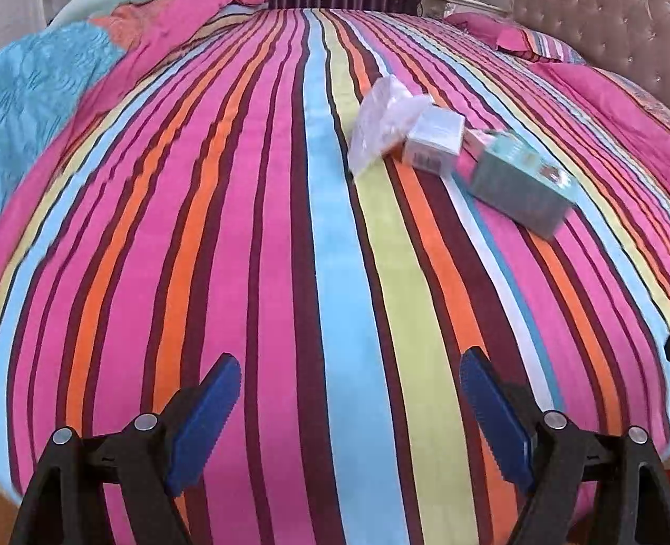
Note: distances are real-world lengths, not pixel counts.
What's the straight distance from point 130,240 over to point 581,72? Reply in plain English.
Around 982 millimeters.
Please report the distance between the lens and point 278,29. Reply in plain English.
Maybe 664 millimeters.
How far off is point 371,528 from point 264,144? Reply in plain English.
~311 millimeters
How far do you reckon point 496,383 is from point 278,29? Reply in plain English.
It's about 905 millimeters.
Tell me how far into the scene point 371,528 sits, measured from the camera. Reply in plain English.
Its depth is about 119 millimeters.
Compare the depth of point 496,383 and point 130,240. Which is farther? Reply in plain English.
Point 130,240, by depth.
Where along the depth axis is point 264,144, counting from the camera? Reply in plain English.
The camera is 290 millimeters from point 264,144.
